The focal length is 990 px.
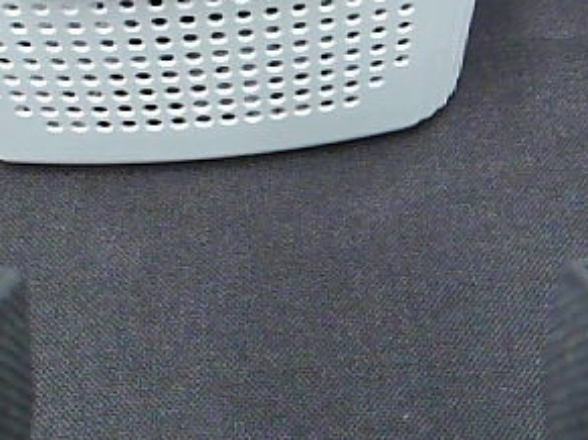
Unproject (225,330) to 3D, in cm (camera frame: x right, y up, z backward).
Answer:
(-2.7, -4.2, -39.9)

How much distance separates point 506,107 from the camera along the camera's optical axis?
1.490 ft

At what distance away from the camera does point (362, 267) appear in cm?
41.2

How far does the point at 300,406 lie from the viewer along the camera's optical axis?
382 millimetres

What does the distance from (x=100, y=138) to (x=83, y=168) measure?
3.0 cm

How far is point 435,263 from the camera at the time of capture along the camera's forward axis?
16.23 inches

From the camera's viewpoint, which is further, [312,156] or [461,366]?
[312,156]

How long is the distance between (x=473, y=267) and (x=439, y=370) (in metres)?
0.05

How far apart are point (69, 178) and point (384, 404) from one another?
167mm

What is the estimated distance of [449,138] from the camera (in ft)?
1.46

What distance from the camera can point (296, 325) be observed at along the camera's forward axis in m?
0.40

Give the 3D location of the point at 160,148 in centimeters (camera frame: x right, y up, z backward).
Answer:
(-5.7, 3.0, -42.6)

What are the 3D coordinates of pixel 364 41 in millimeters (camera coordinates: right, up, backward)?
(28, 69, -382)

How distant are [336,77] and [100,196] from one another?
117mm

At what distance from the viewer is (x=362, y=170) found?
438 mm

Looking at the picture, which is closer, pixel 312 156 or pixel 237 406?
pixel 237 406

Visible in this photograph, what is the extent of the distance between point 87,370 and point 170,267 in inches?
2.03

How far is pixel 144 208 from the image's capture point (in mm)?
430

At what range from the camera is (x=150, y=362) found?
0.39m

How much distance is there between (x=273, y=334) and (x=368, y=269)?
4.7 cm
